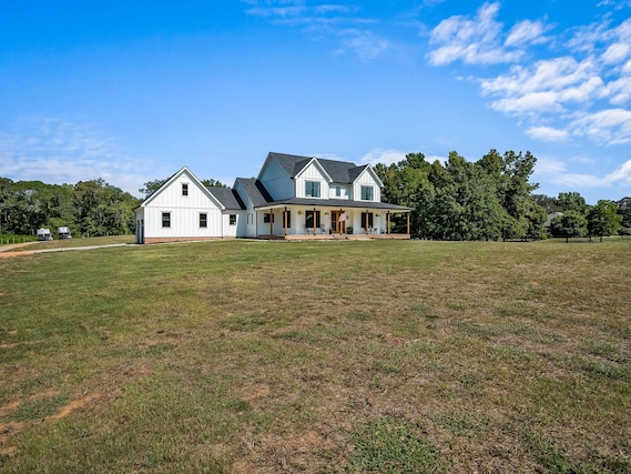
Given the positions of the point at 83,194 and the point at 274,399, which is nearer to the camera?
the point at 274,399

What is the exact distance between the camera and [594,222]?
5503 centimetres

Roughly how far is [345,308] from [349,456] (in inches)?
186

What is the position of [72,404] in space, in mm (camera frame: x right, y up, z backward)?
(-2624, -1812, -4184)

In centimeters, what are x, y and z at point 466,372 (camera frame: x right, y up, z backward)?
(181, -162, -455)

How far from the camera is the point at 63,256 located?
20.3 metres

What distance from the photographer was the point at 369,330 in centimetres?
631

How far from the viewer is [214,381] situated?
180 inches

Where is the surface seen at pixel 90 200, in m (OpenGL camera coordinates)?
(-41.34, 6.72, -71.07)

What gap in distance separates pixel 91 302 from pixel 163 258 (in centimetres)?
948

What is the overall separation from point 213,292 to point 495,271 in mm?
8224

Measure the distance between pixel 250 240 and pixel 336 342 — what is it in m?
25.7

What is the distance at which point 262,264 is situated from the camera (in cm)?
1476

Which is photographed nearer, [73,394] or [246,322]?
[73,394]

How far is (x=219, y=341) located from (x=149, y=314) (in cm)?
258

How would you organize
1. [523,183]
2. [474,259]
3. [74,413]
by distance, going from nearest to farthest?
[74,413] → [474,259] → [523,183]

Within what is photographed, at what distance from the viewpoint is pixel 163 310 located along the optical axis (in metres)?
8.14

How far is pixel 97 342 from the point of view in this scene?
619 cm

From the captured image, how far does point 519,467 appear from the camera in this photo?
286 cm

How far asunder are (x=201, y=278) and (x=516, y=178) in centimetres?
4826

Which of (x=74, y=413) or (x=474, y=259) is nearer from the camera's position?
(x=74, y=413)

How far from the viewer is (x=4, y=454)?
3349mm

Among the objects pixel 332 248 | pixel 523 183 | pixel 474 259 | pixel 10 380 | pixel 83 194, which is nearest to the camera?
pixel 10 380
